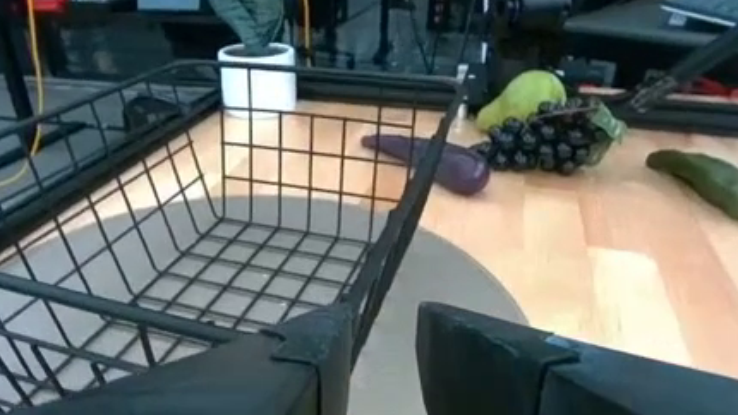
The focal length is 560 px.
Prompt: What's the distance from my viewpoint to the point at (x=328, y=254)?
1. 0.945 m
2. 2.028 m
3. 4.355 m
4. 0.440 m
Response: 4. 0.440 m

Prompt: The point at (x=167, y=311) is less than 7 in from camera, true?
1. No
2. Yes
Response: 1. No

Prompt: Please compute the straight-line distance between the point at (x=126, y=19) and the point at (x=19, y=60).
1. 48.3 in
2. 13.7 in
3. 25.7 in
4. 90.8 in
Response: 3. 25.7 in

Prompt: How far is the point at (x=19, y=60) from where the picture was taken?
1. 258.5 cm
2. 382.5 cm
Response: 1. 258.5 cm

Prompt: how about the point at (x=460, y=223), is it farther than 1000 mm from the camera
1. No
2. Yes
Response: 1. No

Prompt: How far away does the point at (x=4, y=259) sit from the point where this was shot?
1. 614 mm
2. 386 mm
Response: 2. 386 mm

